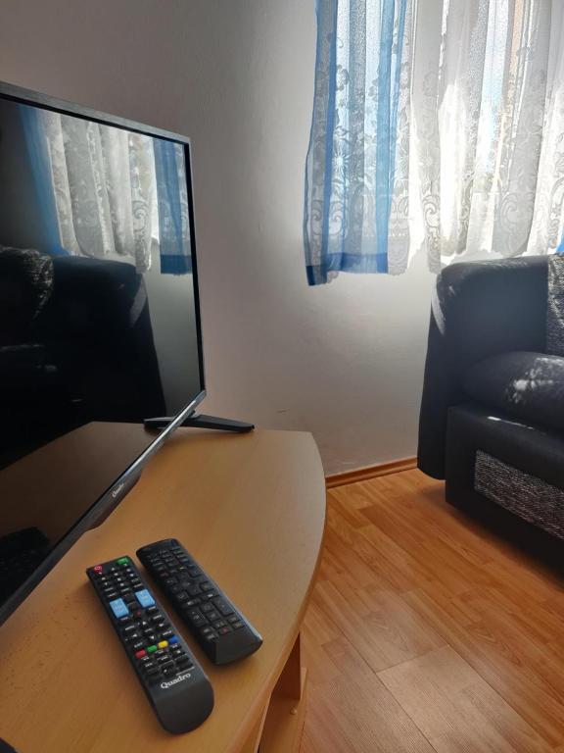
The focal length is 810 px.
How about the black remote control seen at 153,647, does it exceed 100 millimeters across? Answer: no
